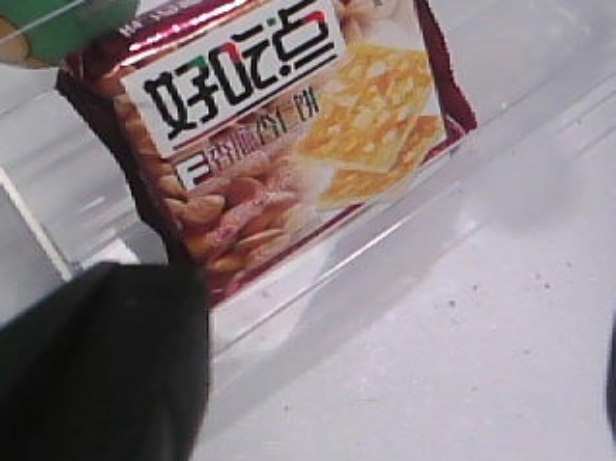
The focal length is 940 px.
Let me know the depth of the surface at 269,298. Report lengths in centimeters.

40.6 cm

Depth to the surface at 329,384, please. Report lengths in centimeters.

38.3 cm

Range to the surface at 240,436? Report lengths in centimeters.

37.8 cm

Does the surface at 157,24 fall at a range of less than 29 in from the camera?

yep

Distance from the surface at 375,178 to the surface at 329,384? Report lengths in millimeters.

84 mm

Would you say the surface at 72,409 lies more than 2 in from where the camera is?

yep

